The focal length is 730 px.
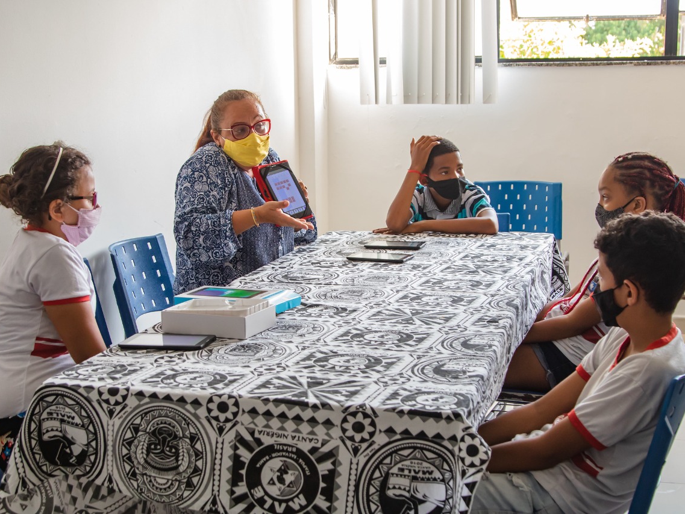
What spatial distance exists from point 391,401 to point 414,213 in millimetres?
2138

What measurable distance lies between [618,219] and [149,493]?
1.12 meters

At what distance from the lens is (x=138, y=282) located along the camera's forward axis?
2.77 m

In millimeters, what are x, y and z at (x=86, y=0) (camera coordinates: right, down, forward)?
(-926, -928, 2628)

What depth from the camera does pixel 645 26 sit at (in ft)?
13.8

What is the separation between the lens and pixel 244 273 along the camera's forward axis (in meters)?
2.72

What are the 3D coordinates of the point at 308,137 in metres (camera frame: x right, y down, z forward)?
(-0.22, -0.76, 4.59)

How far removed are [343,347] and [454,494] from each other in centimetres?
48

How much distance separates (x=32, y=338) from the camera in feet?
5.95

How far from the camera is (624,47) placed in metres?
4.25

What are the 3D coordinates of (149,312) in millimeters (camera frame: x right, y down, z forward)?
(-742, 213, 2791)

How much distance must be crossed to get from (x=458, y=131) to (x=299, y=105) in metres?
1.00

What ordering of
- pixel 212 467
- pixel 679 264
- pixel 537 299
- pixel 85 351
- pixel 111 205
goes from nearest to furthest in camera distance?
pixel 212 467 → pixel 679 264 → pixel 85 351 → pixel 537 299 → pixel 111 205

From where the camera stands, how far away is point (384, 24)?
14.6ft

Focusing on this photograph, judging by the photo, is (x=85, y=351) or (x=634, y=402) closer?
(x=634, y=402)

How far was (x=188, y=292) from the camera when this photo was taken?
1910mm

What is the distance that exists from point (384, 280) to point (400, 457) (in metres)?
1.09

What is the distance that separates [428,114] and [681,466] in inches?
103

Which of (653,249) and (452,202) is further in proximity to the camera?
(452,202)

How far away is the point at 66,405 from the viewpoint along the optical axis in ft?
4.31

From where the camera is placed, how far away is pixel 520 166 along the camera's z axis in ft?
14.6

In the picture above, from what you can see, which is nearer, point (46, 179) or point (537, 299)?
point (46, 179)

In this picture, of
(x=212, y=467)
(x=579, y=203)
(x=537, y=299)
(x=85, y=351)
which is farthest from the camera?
(x=579, y=203)
